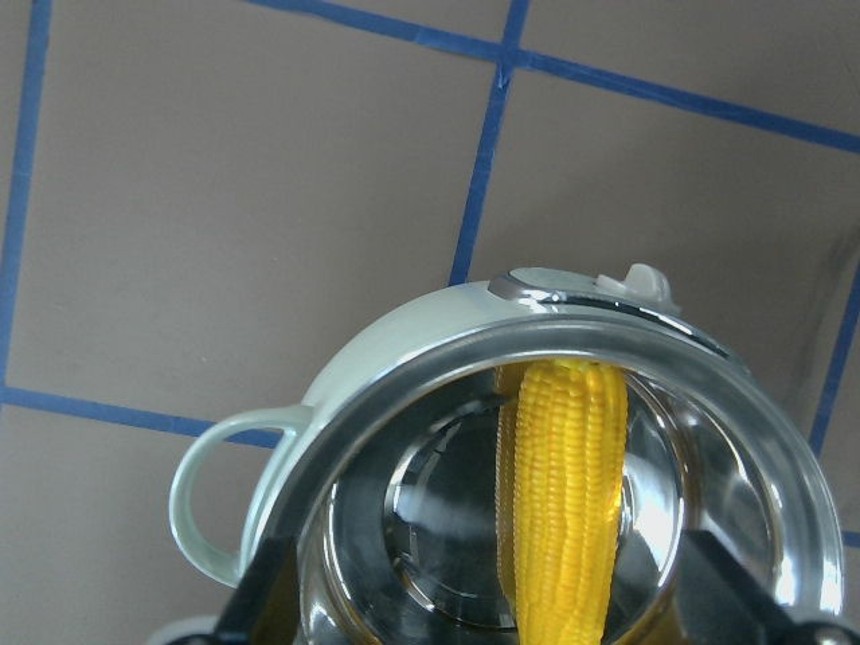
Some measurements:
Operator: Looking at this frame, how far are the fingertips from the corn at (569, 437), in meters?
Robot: The fingertips are 0.125 meters from the corn at (569, 437).
